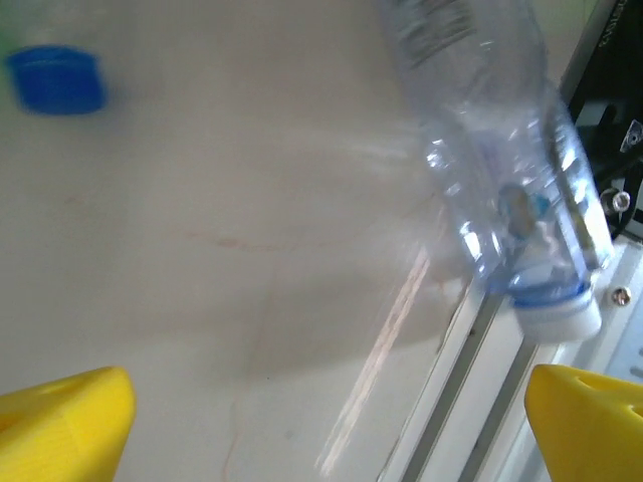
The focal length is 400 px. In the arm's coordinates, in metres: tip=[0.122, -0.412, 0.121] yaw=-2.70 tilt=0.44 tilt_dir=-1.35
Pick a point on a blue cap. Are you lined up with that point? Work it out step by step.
Blue cap: at (56, 77)
Going straight down, the gripper lands at: (307, 308)
Error right in the picture ≈ -0.093 m
Error up in the picture ≈ 0.096 m
Picture right, in the arm's axes = (cos(yaw), sin(yaw)) = (cos(-2.70), sin(-2.70)) = (-0.904, -0.427)
Picture up, in the arm's axes = (-sin(yaw), cos(yaw)) = (0.427, -0.904)
Move = error right × picture right + error up × picture up = -0.093 × (-0.904, -0.427) + 0.096 × (0.427, -0.904) = (0.125, -0.047) m
Goal = tip + move = (0.122, -0.412) + (0.125, -0.047) = (0.247, -0.459) m
Distance to move = √(0.125² + (-0.047)²) = 0.134 m
Lined up (within 0.02 m)? 0.134 ≥ 0.02, so no
